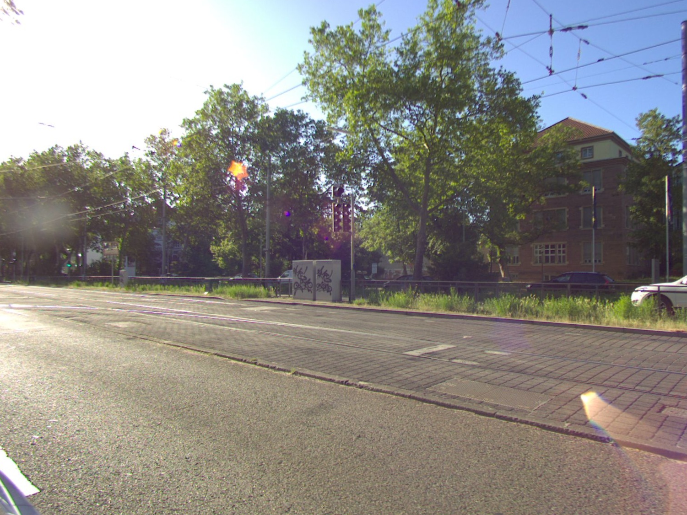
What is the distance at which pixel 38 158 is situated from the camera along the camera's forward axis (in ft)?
208

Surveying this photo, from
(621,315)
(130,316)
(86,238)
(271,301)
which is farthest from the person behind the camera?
(86,238)

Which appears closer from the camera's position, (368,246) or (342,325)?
(342,325)

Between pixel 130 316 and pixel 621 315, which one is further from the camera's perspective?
pixel 130 316

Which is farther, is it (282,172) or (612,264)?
(612,264)

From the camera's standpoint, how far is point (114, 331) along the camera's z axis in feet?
33.6

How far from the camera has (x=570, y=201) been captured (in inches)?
2172

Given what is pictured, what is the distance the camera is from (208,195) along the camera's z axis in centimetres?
4163

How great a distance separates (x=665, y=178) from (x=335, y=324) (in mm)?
40989

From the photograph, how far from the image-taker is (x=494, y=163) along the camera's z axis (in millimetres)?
29832

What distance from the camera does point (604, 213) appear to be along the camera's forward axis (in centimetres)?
5245

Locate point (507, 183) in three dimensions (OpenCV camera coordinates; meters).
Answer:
(9.85, -4.31, 26.97)

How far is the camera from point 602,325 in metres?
9.97

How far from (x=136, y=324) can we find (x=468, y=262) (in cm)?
1806

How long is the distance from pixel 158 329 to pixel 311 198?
2570 cm

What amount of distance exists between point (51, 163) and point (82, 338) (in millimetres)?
65581

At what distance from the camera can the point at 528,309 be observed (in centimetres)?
1185

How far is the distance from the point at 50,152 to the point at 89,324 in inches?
2574

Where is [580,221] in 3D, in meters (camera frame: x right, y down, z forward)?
(28.82, -4.30, 54.36)

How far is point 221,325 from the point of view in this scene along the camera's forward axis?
35.0 ft

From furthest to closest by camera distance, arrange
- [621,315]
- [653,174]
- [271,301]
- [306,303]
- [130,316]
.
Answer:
[653,174]
[271,301]
[306,303]
[130,316]
[621,315]

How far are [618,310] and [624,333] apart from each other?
1371mm

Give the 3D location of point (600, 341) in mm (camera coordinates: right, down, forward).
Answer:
(4763, 1524, 8256)
